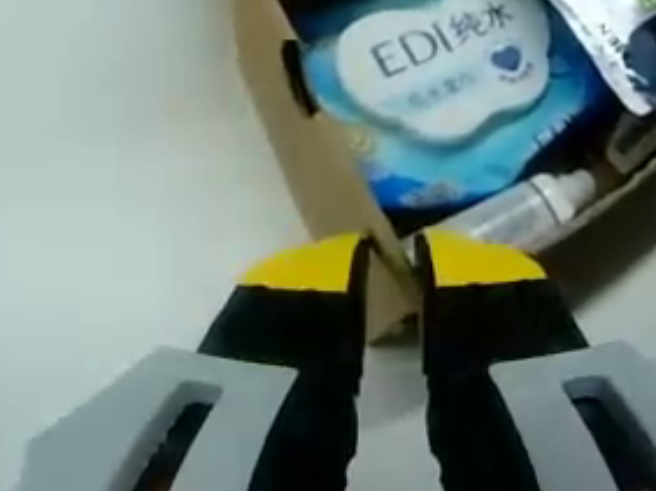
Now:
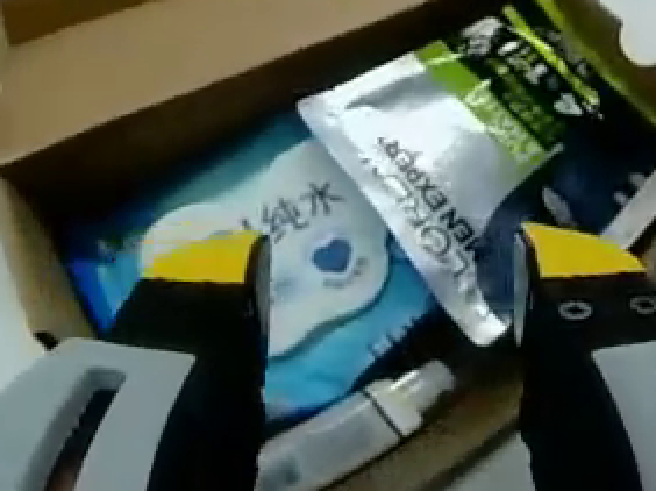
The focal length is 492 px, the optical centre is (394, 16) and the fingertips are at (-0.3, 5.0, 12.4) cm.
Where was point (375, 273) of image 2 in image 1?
[539, 76]
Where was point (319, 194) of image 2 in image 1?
[496, 11]
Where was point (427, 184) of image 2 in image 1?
[587, 2]
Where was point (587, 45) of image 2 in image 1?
out of view
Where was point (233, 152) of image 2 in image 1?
out of view
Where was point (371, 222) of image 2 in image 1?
[537, 35]
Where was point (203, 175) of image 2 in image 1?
out of view
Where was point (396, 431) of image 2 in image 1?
[556, 219]
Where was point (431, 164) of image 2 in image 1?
out of view
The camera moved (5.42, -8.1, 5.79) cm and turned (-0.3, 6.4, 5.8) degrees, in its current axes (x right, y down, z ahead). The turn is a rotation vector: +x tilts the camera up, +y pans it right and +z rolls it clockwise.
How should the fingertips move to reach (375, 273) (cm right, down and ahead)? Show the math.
In image 1: (539, 76)
Lens distortion: too large to triangulate
Depth ≈ 17.8 cm
Right of the camera ≈ -0.8 cm
Down from the camera ≈ 10.3 cm
Offset = (right, down, depth) − fingertips = (-0.8, 10.3, 17.8) − (-0.3, 5.0, 12.4) = (-0.5, 5.3, 5.4) cm
Would closing now pinch that exact spot? no
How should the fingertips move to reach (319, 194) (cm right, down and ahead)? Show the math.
In image 1: (496, 11)
Lens distortion: small
With the camera's turn undone = (496, 11) rotated by (0.3, -6.4, -5.8) degrees = (439, 1)
Parallax in y = 1 − 194 = -193 px
Pixels from centre = 1 − 16 = -15 px
Depth = (focal length × move down − pixels from centre × move ahead) ÷ parallax = (492 × (-8.1) − (-15) × 5.79) ÷ (-193) = (-3985.2 − (-86.85)) ÷ (-193) = -3898.35 ÷ (-193) = 20.2 cm
Right of the camera ≈ -3.3 cm
Down from the camera ≈ 7.7 cm
Offset = (right, down, depth) − fingertips = (-3.3, 7.7, 20.2) − (-0.3, 5.0, 12.4) = (-3.0, 2.7, 7.8) cm
Would closing now pinch that exact spot? no
